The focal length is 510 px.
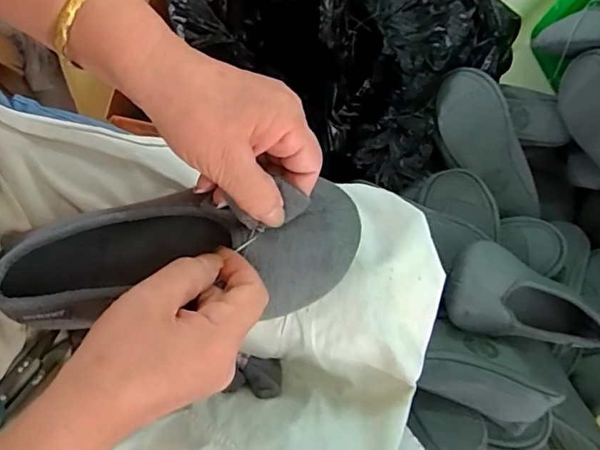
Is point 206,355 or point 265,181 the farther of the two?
point 265,181

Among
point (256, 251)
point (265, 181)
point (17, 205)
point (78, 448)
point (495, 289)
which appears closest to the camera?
point (78, 448)

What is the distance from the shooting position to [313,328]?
0.37 m

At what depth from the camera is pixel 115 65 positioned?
26.9cm

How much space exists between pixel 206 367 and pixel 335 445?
151 mm

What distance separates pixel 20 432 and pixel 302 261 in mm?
176

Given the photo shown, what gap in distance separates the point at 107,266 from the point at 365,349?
0.644 feet

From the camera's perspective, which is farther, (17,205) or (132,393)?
(17,205)

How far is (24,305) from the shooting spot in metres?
0.29

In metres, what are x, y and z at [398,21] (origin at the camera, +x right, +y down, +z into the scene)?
(0.135, -0.280, 0.714)

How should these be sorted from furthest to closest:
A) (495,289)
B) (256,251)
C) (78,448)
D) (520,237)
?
(520,237) > (495,289) > (256,251) > (78,448)

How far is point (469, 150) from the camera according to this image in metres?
0.72

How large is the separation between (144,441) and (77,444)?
0.358ft

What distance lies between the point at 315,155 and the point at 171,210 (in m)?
0.10

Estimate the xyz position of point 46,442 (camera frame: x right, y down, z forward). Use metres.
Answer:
(-0.119, 0.102, 0.235)

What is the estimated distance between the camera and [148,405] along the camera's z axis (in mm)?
261

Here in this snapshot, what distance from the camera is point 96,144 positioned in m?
0.38

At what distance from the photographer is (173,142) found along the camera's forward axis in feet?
0.91

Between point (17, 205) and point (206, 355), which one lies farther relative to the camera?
point (17, 205)

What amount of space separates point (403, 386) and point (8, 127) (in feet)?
1.22

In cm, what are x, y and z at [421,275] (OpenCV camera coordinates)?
(8.8, 3.7, 37.8)

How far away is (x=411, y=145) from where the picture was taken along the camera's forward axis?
72.3cm

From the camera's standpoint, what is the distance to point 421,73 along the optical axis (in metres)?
0.68
